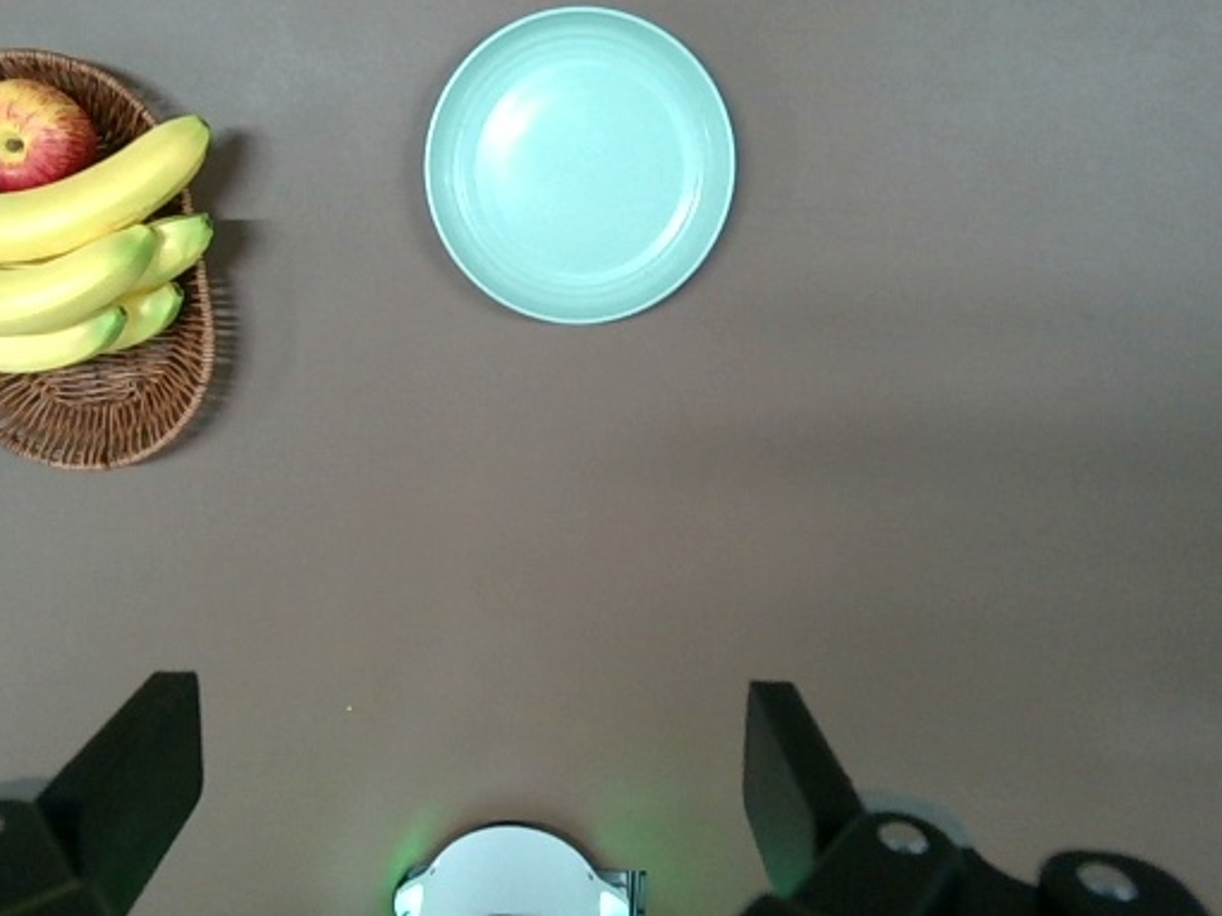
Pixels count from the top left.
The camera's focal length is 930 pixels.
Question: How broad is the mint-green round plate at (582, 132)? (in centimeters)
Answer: It measures about 19.7 cm.

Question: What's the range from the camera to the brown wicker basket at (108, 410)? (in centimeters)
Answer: Roughly 66.1 cm from the viewpoint.

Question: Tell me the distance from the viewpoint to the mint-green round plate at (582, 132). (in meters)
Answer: Estimated at 0.610 m.

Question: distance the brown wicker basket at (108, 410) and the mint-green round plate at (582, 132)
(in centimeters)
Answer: approx 38.6 cm

